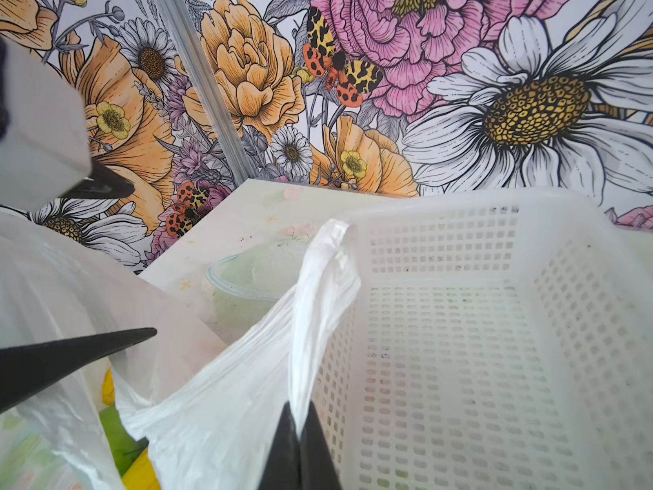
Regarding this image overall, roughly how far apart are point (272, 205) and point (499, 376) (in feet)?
1.648

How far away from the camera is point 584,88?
0.357 metres

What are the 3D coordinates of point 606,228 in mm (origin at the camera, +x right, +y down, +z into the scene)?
(241, -12, 267)

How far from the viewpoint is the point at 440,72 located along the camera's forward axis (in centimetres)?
41.8

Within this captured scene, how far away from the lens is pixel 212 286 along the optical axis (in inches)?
19.02

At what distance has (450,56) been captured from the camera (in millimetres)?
402

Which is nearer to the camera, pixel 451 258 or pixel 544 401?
pixel 544 401

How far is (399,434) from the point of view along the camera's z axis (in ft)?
0.879

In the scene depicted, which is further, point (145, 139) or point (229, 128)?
point (229, 128)

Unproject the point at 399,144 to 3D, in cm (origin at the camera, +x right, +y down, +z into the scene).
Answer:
(12.7, -16.6, 51.4)

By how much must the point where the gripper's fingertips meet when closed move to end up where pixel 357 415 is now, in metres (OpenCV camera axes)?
(0.042, 0.113, 0.193)

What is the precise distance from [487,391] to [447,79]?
0.377 m

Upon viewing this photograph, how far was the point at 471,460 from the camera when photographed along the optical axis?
0.805 feet

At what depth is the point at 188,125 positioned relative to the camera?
0.648 meters

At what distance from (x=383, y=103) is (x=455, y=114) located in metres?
0.114

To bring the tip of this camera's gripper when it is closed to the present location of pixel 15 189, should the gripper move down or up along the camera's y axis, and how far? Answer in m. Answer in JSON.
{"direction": "up", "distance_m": 0.070}

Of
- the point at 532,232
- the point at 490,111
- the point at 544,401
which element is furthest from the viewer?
the point at 490,111

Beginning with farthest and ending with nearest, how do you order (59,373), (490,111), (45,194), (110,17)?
1. (110,17)
2. (490,111)
3. (59,373)
4. (45,194)

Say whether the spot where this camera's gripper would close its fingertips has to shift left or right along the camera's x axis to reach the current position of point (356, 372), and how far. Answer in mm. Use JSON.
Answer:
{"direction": "right", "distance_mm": 44}

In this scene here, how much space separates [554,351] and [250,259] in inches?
17.32

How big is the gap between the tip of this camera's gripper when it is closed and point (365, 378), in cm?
24.2

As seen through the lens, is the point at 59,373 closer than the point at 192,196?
Yes

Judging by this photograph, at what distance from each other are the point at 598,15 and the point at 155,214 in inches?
29.93

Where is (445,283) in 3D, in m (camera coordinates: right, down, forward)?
(0.154, 0.049, 0.377)

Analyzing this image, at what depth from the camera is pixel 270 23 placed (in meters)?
0.503

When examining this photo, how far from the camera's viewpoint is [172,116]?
61.3 centimetres

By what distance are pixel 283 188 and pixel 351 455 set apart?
1.780ft
